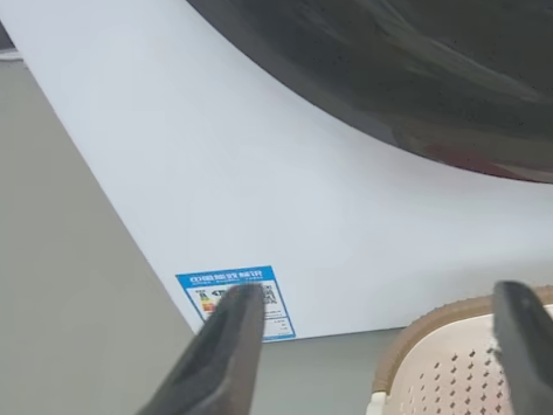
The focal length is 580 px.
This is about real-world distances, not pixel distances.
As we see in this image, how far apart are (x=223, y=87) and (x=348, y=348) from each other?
292 mm

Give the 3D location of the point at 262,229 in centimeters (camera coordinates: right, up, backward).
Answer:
(-0.8, -1.4, -38.2)

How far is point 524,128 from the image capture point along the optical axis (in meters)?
0.272

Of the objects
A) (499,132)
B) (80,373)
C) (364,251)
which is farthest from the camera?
(80,373)

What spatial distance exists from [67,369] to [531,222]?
1.432 ft

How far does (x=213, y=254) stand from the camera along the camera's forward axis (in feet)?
1.328

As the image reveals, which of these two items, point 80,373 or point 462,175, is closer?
point 462,175

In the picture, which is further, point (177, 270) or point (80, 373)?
point (80, 373)

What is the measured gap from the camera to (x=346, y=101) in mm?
267

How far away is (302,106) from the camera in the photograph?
29.9 cm

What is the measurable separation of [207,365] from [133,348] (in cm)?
50.7

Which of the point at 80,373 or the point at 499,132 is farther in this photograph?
the point at 80,373

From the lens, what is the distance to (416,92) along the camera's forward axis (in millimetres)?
263

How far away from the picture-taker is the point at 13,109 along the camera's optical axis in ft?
2.801

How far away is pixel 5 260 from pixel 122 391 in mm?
231

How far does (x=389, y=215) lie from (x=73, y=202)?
1.505 feet

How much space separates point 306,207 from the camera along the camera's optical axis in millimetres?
362

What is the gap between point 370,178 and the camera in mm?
338

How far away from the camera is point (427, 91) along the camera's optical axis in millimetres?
262

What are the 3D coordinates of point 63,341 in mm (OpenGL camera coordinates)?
(-200, -129, -588)

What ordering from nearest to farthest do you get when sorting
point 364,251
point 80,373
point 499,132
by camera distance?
point 499,132 < point 364,251 < point 80,373

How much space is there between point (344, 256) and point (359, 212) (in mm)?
50

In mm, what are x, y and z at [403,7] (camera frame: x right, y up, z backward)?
(54, 85, -238)
